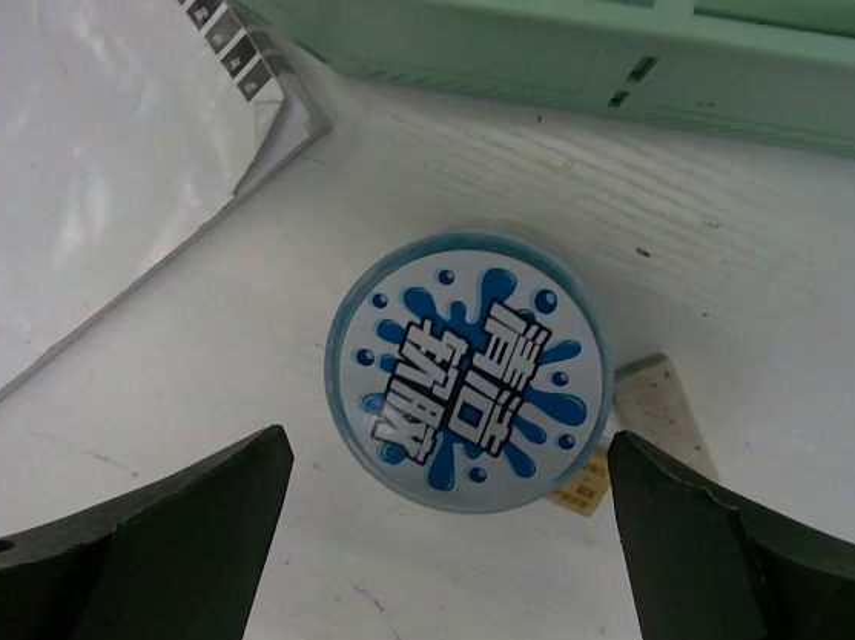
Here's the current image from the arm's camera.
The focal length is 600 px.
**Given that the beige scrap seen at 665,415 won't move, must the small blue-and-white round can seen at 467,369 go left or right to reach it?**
Right.

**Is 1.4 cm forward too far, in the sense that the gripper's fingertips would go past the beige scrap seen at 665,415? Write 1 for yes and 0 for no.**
0

